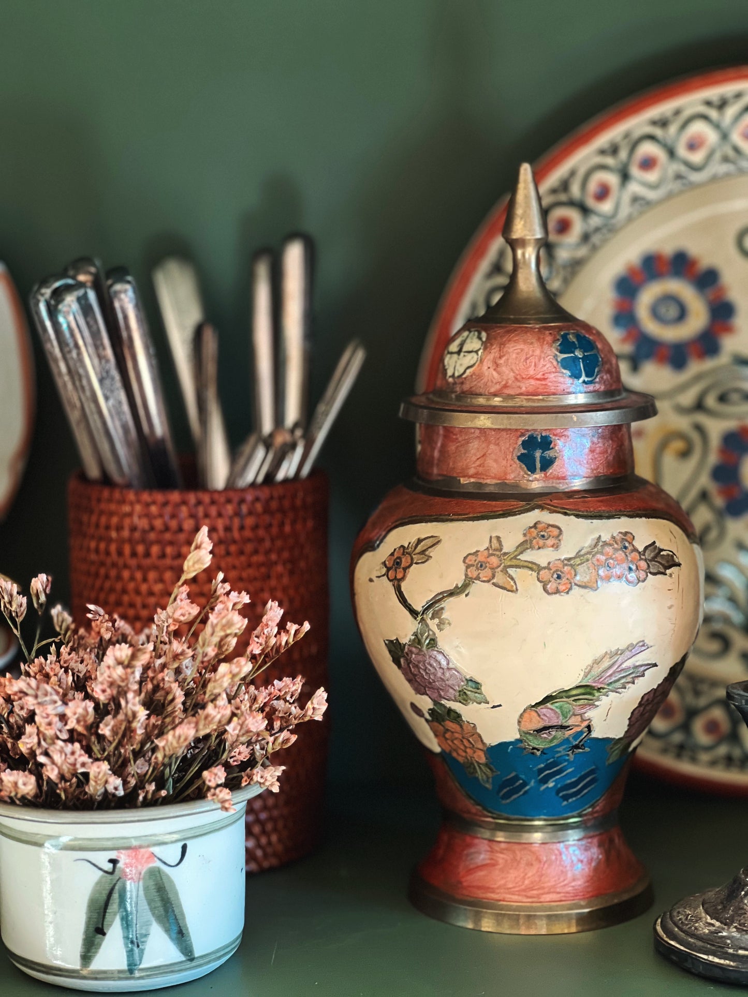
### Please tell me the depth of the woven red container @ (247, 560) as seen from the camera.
~67.2 centimeters

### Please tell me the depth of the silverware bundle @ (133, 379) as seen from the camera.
~68.7 centimeters

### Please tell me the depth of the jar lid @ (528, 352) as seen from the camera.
~62.6 centimeters

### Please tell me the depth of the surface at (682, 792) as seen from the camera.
~75.6 centimeters

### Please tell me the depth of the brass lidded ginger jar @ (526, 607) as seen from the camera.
~60.6 centimeters

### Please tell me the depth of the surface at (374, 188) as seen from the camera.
~75.0 centimeters

